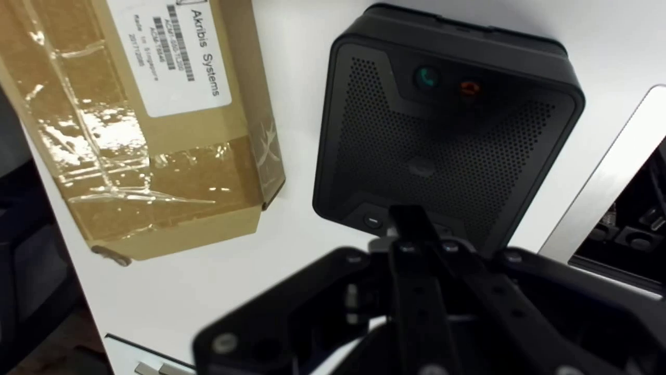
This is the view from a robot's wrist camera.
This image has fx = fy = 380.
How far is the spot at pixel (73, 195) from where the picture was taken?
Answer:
around 24.1 cm
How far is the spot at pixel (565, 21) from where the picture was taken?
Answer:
around 21.0 cm
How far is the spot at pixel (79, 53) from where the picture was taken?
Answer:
around 20.4 cm
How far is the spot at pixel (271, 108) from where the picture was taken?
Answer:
around 28.7 cm
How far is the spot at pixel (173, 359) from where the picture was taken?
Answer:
around 61.0 cm
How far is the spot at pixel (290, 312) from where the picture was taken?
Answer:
around 9.5 cm
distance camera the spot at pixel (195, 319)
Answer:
around 52.6 cm
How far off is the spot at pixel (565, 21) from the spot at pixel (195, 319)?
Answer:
around 52.5 cm
